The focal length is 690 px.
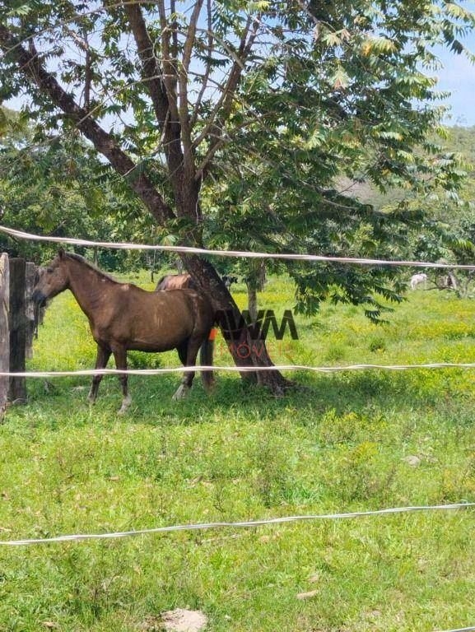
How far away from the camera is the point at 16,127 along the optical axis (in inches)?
426

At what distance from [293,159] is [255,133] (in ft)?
2.55

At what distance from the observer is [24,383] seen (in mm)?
9047

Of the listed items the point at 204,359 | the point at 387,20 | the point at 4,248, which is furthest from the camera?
the point at 4,248

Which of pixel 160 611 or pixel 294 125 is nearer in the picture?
pixel 160 611

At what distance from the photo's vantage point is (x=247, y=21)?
26.8 ft

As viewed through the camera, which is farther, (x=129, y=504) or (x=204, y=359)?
(x=204, y=359)

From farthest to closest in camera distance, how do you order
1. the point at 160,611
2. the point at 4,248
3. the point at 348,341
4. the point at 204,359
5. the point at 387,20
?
the point at 4,248
the point at 348,341
the point at 204,359
the point at 387,20
the point at 160,611

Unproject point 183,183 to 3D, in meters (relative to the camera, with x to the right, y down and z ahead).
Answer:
(-0.76, -1.86, 9.61)

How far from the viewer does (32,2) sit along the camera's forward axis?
7.66 meters

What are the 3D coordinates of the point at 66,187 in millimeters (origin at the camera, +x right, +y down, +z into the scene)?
(-2692, -2025, 10781)

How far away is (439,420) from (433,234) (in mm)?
2714

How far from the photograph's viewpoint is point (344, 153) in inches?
302

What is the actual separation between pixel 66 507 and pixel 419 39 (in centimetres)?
627

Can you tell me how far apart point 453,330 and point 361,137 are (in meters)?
9.11

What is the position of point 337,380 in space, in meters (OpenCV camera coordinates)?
(1.55, 1.00, 10.65)

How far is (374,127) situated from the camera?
7.16 metres

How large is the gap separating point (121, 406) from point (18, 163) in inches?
152

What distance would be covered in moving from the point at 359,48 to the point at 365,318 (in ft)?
38.8

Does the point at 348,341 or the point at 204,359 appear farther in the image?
the point at 348,341

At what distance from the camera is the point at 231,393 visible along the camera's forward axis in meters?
9.44

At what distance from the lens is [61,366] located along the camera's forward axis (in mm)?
11555

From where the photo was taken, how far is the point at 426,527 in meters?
5.01
